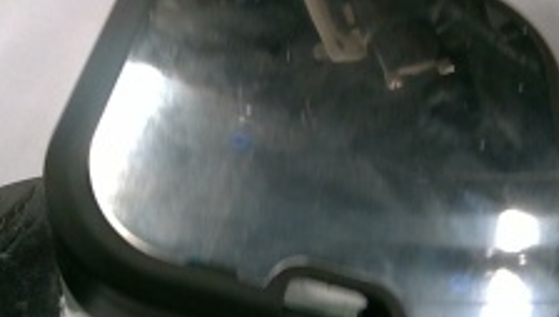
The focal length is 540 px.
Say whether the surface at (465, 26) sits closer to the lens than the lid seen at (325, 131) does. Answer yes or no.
no
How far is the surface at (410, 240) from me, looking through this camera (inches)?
2.9
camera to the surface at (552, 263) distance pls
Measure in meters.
0.075
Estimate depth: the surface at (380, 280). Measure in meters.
0.068
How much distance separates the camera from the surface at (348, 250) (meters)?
0.070
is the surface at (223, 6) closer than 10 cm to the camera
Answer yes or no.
yes
